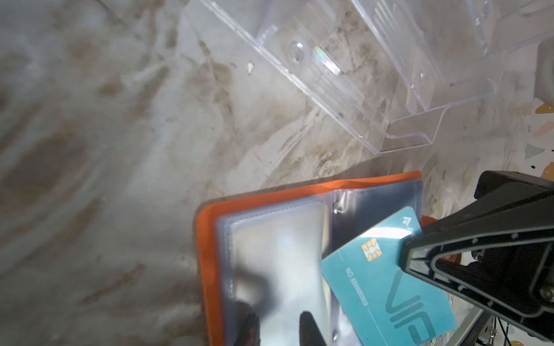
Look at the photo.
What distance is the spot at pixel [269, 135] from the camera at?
10.5 cm
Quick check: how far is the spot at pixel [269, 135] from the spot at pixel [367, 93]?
7.5 cm
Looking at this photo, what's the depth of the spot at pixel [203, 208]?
8.9 cm
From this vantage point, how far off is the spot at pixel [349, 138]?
13.7 cm
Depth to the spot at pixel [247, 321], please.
8.5 cm
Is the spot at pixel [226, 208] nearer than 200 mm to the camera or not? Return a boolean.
True
